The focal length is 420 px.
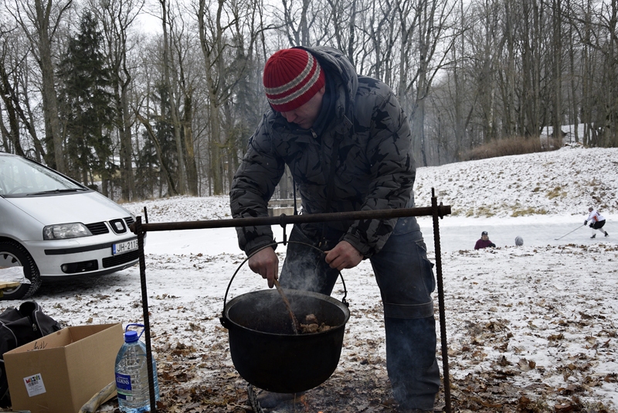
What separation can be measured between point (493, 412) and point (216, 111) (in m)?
21.3

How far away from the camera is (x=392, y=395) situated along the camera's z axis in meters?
2.74

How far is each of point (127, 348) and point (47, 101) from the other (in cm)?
1750

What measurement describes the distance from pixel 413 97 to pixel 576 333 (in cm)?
3272

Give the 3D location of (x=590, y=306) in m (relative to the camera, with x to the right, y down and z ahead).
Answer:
(3.03, 1.08, 4.54)

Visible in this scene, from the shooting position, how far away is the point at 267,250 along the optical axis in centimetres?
232

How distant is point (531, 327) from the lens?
4016mm

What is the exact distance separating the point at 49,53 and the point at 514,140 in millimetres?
20125

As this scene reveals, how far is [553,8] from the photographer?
2247cm

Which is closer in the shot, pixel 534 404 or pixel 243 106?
pixel 534 404

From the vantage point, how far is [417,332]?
7.94 feet

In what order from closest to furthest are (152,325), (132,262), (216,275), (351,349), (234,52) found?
(351,349), (152,325), (132,262), (216,275), (234,52)

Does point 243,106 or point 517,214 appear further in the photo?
point 243,106

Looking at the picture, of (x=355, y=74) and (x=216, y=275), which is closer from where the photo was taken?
(x=355, y=74)

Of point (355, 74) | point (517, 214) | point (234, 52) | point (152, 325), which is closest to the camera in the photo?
point (355, 74)

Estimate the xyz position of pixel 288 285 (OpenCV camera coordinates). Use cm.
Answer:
(-13, 52, 276)

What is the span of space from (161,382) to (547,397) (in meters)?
2.65

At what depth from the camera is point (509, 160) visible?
17.0 meters

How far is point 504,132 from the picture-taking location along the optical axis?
3036 centimetres

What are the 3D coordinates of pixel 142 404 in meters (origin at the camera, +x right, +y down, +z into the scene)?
(-1.03, 1.22, 2.60)

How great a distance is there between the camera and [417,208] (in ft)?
6.49

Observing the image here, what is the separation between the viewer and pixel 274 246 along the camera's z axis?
7.86ft

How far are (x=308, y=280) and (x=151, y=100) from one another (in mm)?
32068
